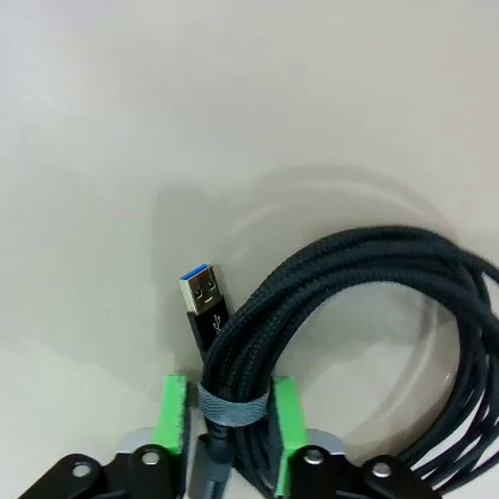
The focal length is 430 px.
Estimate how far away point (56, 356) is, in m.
0.157
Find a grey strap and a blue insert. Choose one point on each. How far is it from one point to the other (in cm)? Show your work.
Grey strap: at (229, 407), depth ≈ 13.9 cm
Blue insert: at (195, 272), depth ≈ 13.9 cm
Gap across the image ≈ 4.5 cm
Depth gap = 13.9 - 13.9 = 0.0 cm
Straight-line distance = √(gap across the image² + depth gap²) = √(4.5² + 0.0²) = 4.5 cm
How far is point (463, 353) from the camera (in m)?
0.152
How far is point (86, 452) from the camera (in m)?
0.173
